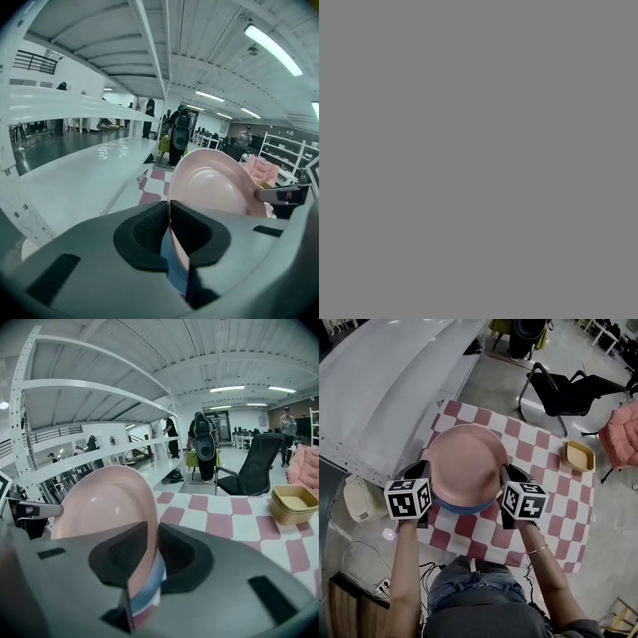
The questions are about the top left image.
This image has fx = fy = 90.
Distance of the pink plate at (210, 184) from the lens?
Depth: 16.7 cm.

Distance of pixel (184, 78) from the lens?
Depth: 272.1 cm.

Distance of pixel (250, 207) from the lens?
Depth: 14.3 cm.

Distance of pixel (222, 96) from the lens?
Depth: 313.3 cm.

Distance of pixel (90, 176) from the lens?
Depth: 47.3 cm.

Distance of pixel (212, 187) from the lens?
Depth: 16.5 cm.

